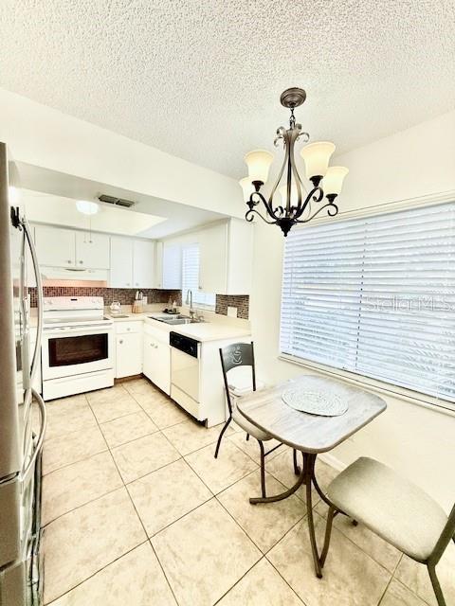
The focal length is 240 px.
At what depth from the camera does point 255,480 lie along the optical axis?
5.98 ft

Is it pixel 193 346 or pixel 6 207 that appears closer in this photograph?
pixel 6 207

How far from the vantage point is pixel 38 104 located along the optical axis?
1495 mm

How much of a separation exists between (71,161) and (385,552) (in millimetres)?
3055

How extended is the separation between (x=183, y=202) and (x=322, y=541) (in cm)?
258

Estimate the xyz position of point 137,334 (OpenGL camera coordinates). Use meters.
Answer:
(-1.30, -0.46, -3.49)

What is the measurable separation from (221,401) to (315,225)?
1979mm

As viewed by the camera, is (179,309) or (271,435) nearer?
(271,435)

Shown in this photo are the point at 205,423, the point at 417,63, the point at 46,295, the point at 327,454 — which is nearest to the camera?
the point at 417,63

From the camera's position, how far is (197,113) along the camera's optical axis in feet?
5.11

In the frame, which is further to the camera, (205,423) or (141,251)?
(141,251)

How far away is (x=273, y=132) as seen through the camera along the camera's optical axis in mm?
1720

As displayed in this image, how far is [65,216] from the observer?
9.82 ft

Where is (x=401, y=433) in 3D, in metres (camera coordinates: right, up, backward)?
(1.20, -0.90, -1.66)

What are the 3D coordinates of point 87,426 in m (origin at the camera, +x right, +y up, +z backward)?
(-1.41, -1.25, -2.43)

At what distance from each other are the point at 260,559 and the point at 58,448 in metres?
1.85

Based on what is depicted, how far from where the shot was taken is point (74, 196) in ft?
6.72

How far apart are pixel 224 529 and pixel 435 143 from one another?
2.71 metres

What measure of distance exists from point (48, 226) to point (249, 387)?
3124mm

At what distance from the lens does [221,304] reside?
3236mm

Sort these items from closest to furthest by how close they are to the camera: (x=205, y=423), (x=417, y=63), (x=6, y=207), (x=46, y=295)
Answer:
(x=6, y=207) → (x=417, y=63) → (x=205, y=423) → (x=46, y=295)

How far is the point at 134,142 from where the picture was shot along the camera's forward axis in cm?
186

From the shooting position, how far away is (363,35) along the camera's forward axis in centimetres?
106
